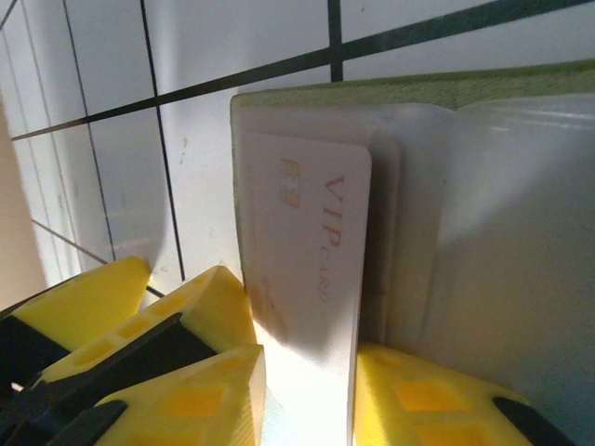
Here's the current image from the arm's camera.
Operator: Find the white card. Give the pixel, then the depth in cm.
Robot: column 307, row 233, 9 cm
